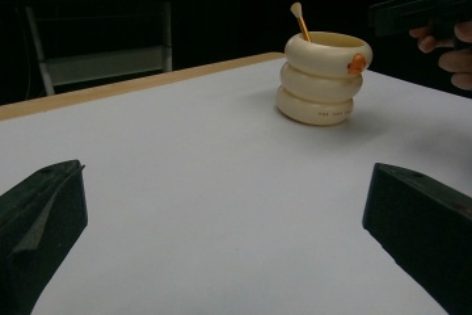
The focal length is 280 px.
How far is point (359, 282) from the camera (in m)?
0.192
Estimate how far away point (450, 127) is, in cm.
38.6
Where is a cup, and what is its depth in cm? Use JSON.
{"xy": [327, 62], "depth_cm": 31.8}
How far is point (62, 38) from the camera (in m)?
1.483
